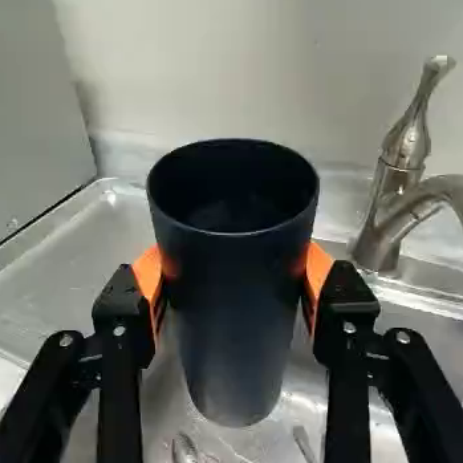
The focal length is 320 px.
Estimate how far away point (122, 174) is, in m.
0.604
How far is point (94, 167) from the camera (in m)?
0.574
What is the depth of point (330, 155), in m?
0.486
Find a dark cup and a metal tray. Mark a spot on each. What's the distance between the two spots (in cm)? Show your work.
Dark cup: at (232, 202), depth: about 19.6 cm
Metal tray: at (35, 288), depth: about 40.0 cm
Difference across the image: about 27.6 cm
Depth difference = 40.0 - 19.6 = 20.4 cm
Total distance = sqrt(difference across the image^2 + depth difference^2) = sqrt(27.6^2 + 20.4^2) = 34.3 cm
